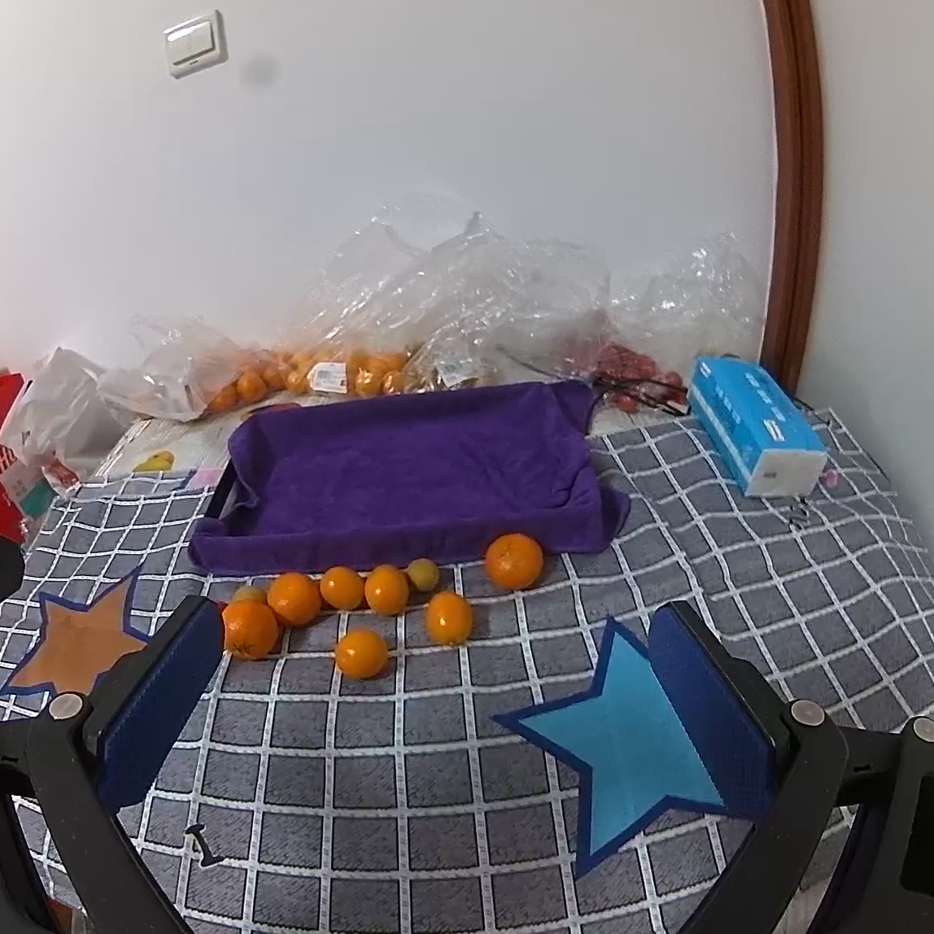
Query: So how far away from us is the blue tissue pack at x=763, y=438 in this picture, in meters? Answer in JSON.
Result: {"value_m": 0.365}
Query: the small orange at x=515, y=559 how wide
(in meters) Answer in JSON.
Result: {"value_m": 0.042}
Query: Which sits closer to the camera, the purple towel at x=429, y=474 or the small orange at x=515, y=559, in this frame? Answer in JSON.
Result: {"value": "small orange"}
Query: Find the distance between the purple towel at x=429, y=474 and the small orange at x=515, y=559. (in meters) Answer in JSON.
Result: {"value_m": 0.150}
